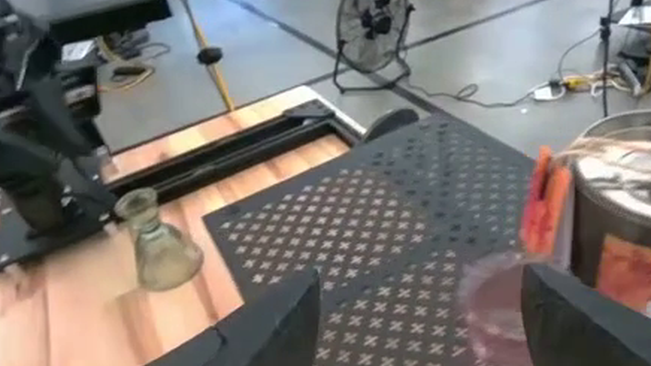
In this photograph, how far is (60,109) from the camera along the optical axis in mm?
437

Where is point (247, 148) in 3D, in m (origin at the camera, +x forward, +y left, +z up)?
(0.685, 0.105, 0.046)

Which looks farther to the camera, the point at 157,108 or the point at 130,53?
the point at 130,53

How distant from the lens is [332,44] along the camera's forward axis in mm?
3535

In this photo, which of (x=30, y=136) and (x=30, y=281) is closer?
(x=30, y=136)

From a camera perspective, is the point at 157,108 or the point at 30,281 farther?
the point at 157,108

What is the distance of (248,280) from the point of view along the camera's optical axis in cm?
30.0

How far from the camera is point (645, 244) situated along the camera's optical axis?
159mm

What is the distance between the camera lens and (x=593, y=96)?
91.34 inches

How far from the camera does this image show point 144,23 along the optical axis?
1.073m

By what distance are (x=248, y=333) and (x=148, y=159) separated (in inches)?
27.92

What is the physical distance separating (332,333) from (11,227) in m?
0.524

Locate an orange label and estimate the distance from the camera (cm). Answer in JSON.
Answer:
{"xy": [635, 275], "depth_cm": 16.8}

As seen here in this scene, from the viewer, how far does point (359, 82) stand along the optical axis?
2.954 m

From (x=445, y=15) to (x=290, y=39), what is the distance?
3.894 ft

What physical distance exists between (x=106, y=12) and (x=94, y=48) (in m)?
3.318

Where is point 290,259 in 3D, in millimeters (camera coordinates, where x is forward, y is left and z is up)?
(306, 21, -48)

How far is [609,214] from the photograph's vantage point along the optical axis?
166mm
